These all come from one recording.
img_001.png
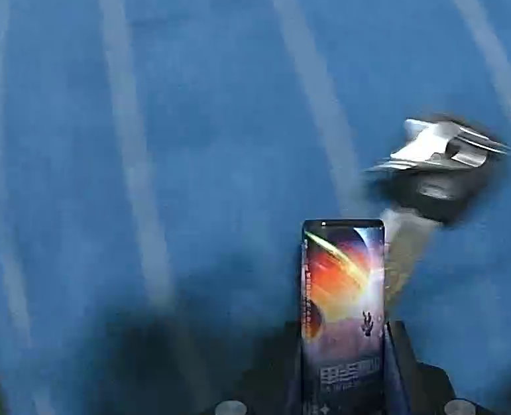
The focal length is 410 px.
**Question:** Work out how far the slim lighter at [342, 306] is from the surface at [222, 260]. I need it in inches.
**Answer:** around 1.7 inches

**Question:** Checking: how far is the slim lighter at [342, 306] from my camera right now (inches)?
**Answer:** around 4.1 inches

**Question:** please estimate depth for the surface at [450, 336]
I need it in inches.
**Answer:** around 4.5 inches

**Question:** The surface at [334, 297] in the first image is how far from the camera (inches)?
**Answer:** around 4.1 inches

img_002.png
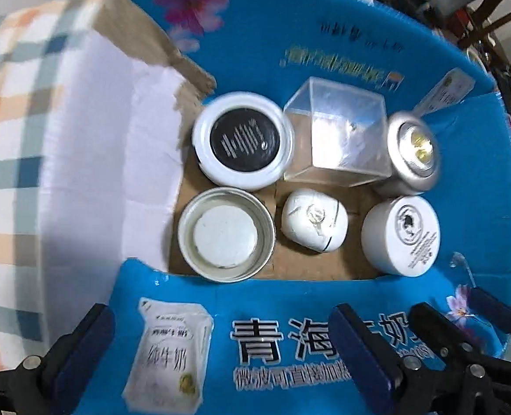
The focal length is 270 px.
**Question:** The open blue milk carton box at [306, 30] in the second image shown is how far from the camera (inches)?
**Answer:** around 6.1 inches

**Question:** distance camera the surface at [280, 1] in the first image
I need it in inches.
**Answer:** around 5.5 inches

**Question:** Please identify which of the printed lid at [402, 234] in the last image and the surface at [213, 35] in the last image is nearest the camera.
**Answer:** the surface at [213, 35] in the last image

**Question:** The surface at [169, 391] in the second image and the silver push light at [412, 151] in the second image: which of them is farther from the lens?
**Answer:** the silver push light at [412, 151] in the second image

